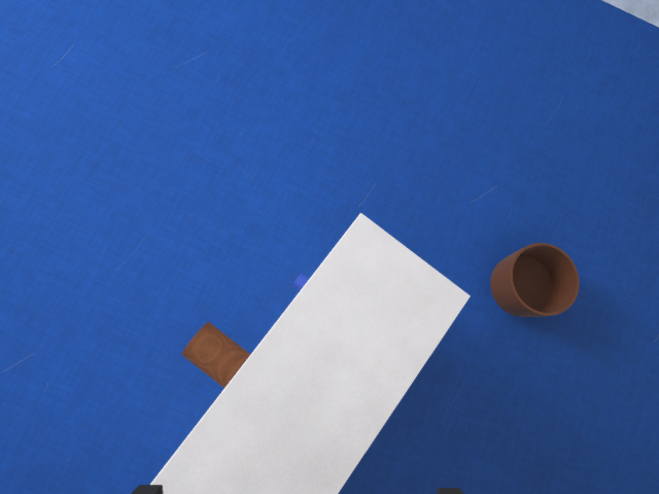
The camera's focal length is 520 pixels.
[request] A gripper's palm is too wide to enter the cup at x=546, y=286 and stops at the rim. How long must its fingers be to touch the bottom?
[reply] Around 0.03 meters
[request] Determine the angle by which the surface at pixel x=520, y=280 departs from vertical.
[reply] Around 90 deg
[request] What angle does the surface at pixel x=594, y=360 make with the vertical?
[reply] Around 90 deg
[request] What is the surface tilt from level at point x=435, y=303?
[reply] Around 0 deg
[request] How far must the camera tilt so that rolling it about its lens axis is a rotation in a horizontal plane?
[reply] Around 14 deg
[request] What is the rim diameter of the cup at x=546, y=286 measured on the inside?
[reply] Around 0.05 meters
